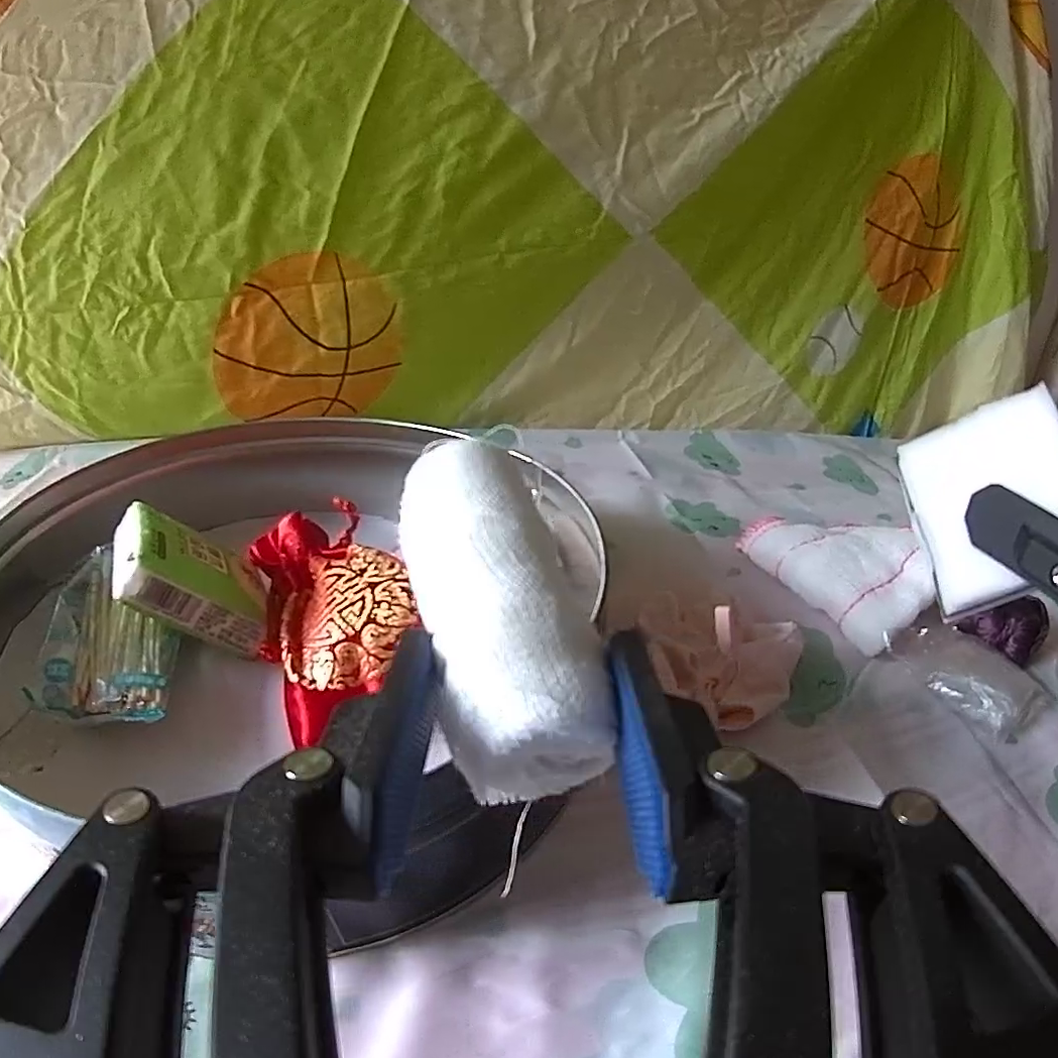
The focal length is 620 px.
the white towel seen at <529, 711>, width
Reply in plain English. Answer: The true width of the white towel seen at <529, 711> is 0.029 m.
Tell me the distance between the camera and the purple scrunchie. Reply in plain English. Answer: The z-distance from the camera to the purple scrunchie is 0.235 m.
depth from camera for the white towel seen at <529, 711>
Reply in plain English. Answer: The z-distance from the camera to the white towel seen at <529, 711> is 0.096 m.
